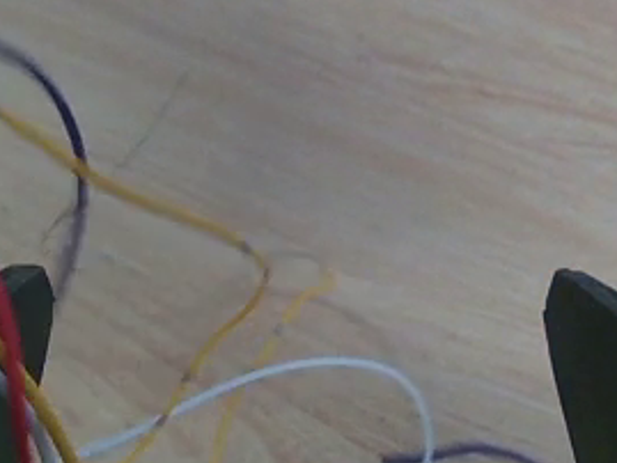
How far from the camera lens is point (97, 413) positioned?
225 millimetres

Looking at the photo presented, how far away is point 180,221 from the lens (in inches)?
9.49

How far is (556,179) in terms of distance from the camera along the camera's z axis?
29.2 centimetres

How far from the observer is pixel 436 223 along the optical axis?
0.272m

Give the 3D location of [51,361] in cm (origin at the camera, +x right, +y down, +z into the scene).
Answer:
(-6.3, 3.1, 22.2)

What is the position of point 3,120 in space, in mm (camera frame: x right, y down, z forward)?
(-77, -28, 227)

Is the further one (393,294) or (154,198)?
(393,294)

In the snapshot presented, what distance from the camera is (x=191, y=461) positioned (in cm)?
23.2

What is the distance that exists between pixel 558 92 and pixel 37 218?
0.569 ft

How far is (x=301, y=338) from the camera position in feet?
0.816

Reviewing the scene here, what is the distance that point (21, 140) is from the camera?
228mm

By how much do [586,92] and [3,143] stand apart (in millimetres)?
190

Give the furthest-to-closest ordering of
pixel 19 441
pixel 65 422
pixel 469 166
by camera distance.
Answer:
pixel 469 166 > pixel 65 422 > pixel 19 441

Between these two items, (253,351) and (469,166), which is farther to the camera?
(469,166)

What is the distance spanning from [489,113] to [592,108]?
43 millimetres

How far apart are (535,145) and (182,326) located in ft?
0.430

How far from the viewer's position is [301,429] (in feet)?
0.802

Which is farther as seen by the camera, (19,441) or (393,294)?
(393,294)

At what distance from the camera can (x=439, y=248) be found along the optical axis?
271 millimetres

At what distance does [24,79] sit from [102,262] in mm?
51

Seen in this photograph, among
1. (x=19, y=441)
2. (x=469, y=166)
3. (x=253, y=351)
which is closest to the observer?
(x=19, y=441)

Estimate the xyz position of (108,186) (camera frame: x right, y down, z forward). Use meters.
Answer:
(-0.052, -0.012, 0.235)

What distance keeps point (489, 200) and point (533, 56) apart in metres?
0.055
